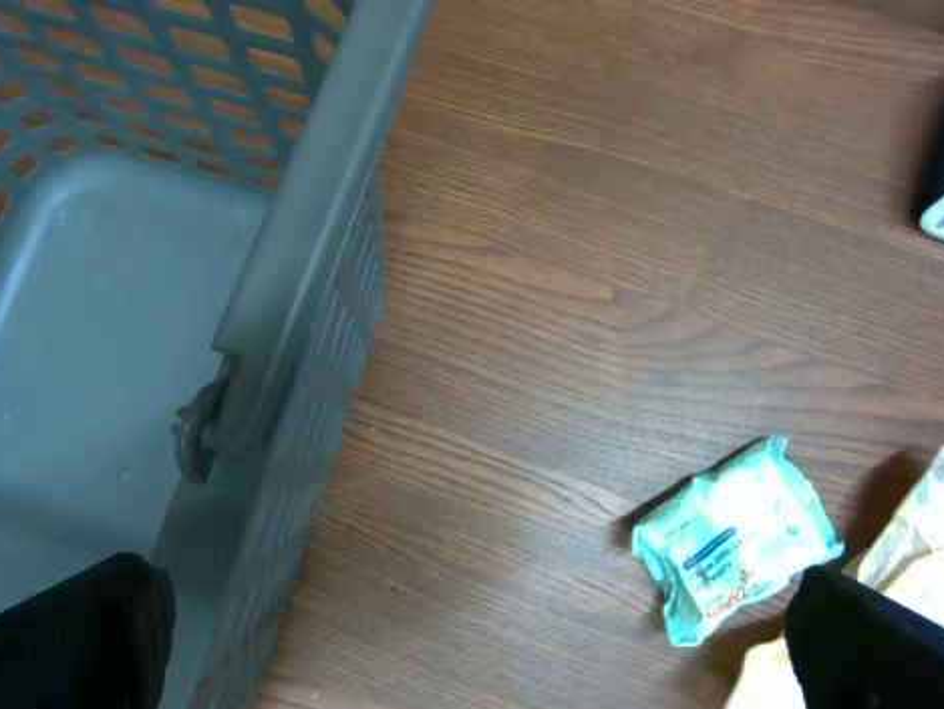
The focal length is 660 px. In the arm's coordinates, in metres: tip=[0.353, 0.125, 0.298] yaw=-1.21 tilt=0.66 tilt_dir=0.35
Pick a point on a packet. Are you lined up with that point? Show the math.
Packet: pixel (737, 532)
Going straight down, the gripper lands at: (465, 522)
Gap right in the image ≈ 0.152 m
Gap up in the image ≈ -0.004 m
Image right, in the arm's axes = (cos(yaw), sin(yaw)) = (cos(-1.21), sin(-1.21)) = (0.353, -0.936)
Image up, in the arm's axes = (-sin(yaw), cos(yaw)) = (0.936, 0.353)
Move = gap right × image right + gap up × image up = 0.152 × (0.353, -0.936) + (-0.004) × (0.936, 0.353) = (0.050, -0.144) m
New position = tip + move = (0.353, 0.125) + (0.050, -0.144) = (0.403, -0.019) m
Length of the move = √(0.050² + (-0.144)²) = 0.152 m
Lined up (within 0.02 m)? 0.152 ≥ 0.02, so no
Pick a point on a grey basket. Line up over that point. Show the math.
Grey basket: pixel (65, 170)
Going straight down, the gripper lands at: (465, 522)
Gap right in the image ≈ -0.248 m
Gap up in the image ≈ 0.208 m
Image right, in the arm's axes = (cos(yaw), sin(yaw)) = (cos(-1.21), sin(-1.21)) = (0.353, -0.936)
Image up, in the arm's axes = (-sin(yaw), cos(yaw)) = (0.936, 0.353)
Move = gap right × image right + gap up × image up = -0.248 × (0.353, -0.936) + 0.208 × (0.936, 0.353) = (0.107, 0.306) m
New position = tip + move = (0.353, 0.125) + (0.107, 0.306) = (0.460, 0.431) m
Length of the move = √(0.107² + 0.306²) = 0.324 m
Lined up already (within 0.02 m)? 0.324 ≥ 0.02, so no
